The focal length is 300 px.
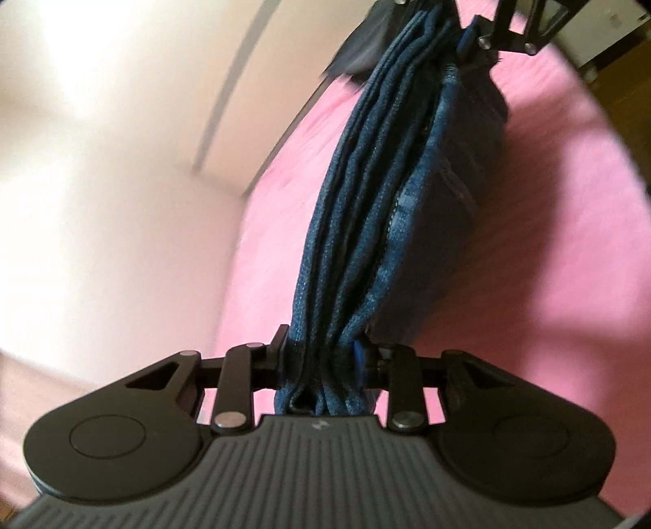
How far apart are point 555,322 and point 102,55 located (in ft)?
5.33

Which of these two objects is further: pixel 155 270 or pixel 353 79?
pixel 155 270

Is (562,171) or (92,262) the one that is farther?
(92,262)

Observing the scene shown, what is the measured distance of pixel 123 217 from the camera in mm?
1253

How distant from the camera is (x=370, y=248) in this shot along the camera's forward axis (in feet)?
0.41

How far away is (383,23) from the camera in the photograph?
1.589 feet

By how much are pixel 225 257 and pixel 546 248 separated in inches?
56.80

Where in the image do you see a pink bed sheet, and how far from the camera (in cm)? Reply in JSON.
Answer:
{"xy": [548, 204], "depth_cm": 20.7}

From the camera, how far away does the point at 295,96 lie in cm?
97.2

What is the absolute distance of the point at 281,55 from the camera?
825 millimetres

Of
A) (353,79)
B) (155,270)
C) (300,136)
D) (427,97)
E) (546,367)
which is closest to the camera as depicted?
(427,97)

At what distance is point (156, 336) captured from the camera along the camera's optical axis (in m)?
1.21

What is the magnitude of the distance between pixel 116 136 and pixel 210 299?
3.460 ft

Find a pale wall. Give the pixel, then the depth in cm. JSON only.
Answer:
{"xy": [102, 182], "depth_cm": 122.5}

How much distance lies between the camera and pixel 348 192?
0.12 m

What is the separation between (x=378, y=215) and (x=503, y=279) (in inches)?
7.17

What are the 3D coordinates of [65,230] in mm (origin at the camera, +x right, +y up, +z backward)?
(-1234, 151, -1082)

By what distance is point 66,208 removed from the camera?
1.10 meters

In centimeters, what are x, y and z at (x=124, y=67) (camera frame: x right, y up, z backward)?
(-84.7, 84.1, -90.9)
